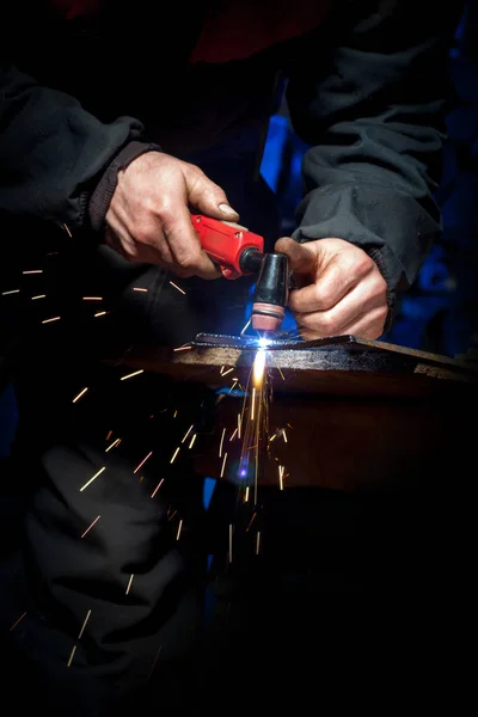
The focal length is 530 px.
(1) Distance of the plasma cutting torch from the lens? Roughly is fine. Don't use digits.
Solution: Five hundred thirty-six millimetres
